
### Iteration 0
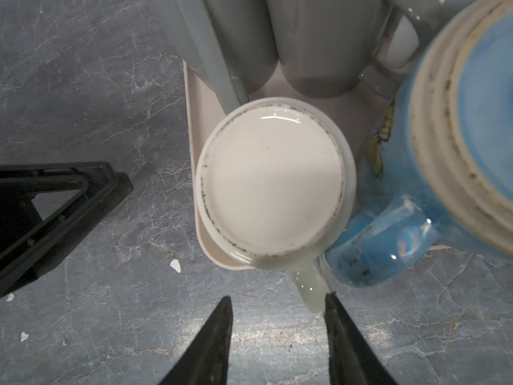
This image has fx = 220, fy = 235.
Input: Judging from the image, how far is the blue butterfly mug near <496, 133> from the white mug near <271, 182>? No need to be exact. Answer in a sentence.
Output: The segment joining the blue butterfly mug near <496, 133> and the white mug near <271, 182> has a length of 8 cm.
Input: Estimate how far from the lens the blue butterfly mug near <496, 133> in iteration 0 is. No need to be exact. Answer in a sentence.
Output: Measured from the camera, the blue butterfly mug near <496, 133> in iteration 0 is 5 cm away.

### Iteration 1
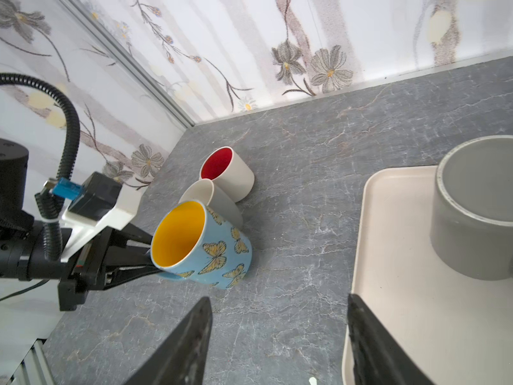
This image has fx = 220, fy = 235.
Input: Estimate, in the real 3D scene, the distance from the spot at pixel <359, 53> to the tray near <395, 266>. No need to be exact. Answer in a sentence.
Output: The distance of the spot at pixel <359, 53> from the tray near <395, 266> is about 41 cm.

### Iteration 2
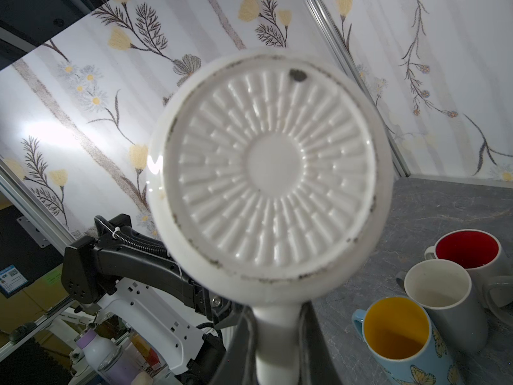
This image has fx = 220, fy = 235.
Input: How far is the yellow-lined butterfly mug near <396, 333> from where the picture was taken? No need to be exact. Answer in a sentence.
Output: The camera is separated from the yellow-lined butterfly mug near <396, 333> by 30 cm.
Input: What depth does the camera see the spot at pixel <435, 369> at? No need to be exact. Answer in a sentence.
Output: The camera sees the spot at pixel <435, 369> at a depth of 23 cm.

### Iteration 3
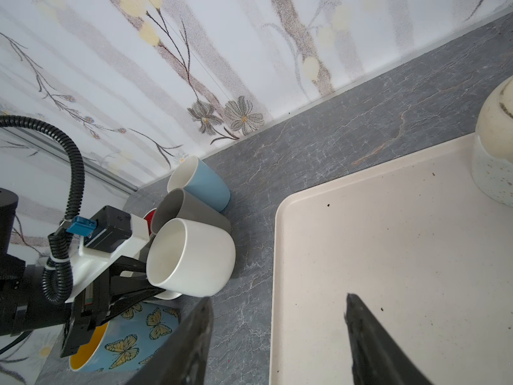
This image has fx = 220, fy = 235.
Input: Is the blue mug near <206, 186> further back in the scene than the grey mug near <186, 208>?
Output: yes
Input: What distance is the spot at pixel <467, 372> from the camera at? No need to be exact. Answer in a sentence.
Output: The spot at pixel <467, 372> appears at a camera distance of 16 cm.

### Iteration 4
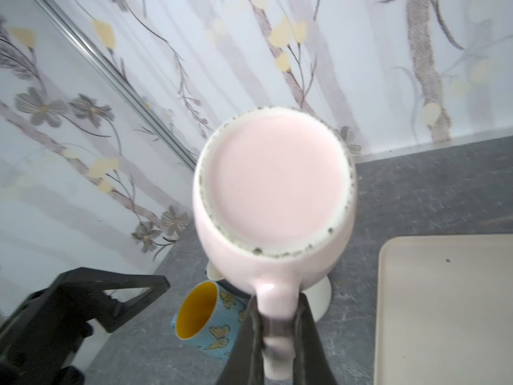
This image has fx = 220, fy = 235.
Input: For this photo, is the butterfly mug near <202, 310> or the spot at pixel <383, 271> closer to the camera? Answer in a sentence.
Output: Between the spot at pixel <383, 271> and the butterfly mug near <202, 310>, the nearer to the camera turns out to be the spot at pixel <383, 271>.

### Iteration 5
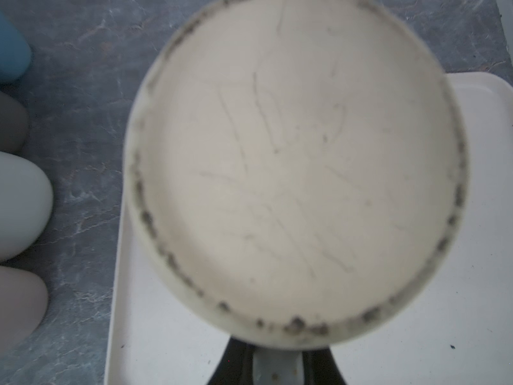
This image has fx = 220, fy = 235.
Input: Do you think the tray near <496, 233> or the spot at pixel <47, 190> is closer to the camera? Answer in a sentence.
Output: Between the tray near <496, 233> and the spot at pixel <47, 190>, the one that comes first in depth is the tray near <496, 233>.
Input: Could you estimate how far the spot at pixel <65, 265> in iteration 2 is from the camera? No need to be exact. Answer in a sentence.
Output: The spot at pixel <65, 265> in iteration 2 appears at a camera distance of 36 cm.
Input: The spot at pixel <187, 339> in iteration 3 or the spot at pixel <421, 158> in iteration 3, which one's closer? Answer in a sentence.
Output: Of the spot at pixel <421, 158> in iteration 3 and the spot at pixel <187, 339> in iteration 3, the lower depth value goes to the spot at pixel <187, 339> in iteration 3.
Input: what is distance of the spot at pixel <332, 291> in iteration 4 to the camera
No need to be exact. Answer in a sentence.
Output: The spot at pixel <332, 291> in iteration 4 is at a depth of 36 cm.
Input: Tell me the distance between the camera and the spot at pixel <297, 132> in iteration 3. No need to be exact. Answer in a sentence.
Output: The camera's distance to the spot at pixel <297, 132> in iteration 3 comes out to 45 cm.
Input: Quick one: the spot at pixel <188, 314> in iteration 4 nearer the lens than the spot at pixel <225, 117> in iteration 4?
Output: yes
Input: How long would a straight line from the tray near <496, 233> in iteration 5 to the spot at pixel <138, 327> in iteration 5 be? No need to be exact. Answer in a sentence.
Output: Between the tray near <496, 233> in iteration 5 and the spot at pixel <138, 327> in iteration 5, the distance is 33 cm.
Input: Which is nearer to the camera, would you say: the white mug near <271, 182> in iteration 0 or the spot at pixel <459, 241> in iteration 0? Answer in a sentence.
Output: Of the white mug near <271, 182> in iteration 0 and the spot at pixel <459, 241> in iteration 0, nearest the camera position is the spot at pixel <459, 241> in iteration 0.
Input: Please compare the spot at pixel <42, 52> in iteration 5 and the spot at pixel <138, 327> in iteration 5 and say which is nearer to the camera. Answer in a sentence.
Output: Depth-wise, of the spot at pixel <42, 52> in iteration 5 and the spot at pixel <138, 327> in iteration 5, the nearer is the spot at pixel <138, 327> in iteration 5.
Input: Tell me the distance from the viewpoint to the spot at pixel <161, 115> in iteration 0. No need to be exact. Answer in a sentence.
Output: The image puts the spot at pixel <161, 115> in iteration 0 at a depth of 22 cm.
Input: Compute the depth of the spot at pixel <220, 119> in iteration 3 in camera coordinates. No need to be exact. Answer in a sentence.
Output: The distance from the camera to the spot at pixel <220, 119> in iteration 3 is 59 cm.
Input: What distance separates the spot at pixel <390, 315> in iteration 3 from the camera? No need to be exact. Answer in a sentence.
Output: The estimated depth of the spot at pixel <390, 315> in iteration 3 from the camera is 21 cm.
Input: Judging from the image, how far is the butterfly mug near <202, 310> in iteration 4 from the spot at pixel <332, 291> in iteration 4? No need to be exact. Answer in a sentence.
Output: The spot at pixel <332, 291> in iteration 4 lies at a distance from the butterfly mug near <202, 310> in iteration 4 of about 22 cm.
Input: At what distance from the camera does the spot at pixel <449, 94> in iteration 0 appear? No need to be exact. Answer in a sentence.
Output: The spot at pixel <449, 94> in iteration 0 appears at a camera distance of 6 cm.
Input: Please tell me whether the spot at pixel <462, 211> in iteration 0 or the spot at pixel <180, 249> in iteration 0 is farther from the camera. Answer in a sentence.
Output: Of the spot at pixel <462, 211> in iteration 0 and the spot at pixel <180, 249> in iteration 0, the one sitting further away is the spot at pixel <180, 249> in iteration 0.
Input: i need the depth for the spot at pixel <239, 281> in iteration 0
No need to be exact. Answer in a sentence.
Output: The camera is separated from the spot at pixel <239, 281> in iteration 0 by 19 cm.
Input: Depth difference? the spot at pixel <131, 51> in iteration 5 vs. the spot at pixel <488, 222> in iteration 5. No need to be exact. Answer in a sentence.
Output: The range offset of the spot at pixel <131, 51> in iteration 5 beyond the spot at pixel <488, 222> in iteration 5 is 8 cm.
